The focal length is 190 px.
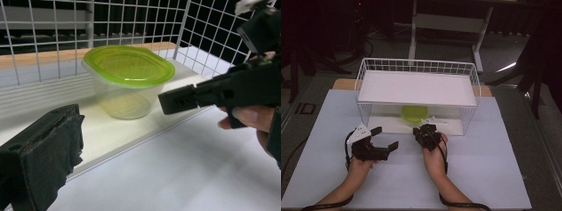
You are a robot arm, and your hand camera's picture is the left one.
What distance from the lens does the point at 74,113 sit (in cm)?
8.7

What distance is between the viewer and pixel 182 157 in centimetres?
22.8

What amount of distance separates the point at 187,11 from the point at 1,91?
38.0cm

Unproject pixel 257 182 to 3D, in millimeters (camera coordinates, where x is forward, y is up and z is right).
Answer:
(213, -91, 137)

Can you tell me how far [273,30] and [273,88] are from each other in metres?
0.043

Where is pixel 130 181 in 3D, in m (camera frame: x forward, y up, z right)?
(0.191, -0.075, -0.010)

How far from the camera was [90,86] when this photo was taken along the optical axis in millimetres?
287

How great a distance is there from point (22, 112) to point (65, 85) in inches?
2.80

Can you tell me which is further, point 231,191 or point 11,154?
point 231,191

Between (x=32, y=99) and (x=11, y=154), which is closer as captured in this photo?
(x=11, y=154)

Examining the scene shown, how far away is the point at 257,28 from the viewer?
141 millimetres

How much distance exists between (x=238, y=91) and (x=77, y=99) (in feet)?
0.634

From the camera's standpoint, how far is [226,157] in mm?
238

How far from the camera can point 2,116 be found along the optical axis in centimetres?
21.2

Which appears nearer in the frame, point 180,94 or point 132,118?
point 180,94

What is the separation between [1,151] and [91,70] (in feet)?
0.521

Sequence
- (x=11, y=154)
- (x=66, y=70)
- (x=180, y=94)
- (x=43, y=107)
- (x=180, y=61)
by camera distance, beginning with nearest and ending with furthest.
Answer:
(x=11, y=154) < (x=180, y=94) < (x=43, y=107) < (x=66, y=70) < (x=180, y=61)

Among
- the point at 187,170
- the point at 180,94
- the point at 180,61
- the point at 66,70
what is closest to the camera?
the point at 180,94

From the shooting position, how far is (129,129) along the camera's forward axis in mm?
230

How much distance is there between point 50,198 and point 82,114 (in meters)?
0.173

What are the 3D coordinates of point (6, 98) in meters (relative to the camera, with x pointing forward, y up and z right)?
(0.237, 0.008, -0.156)

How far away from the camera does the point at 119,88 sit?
206 mm

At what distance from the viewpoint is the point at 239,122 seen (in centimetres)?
17.5
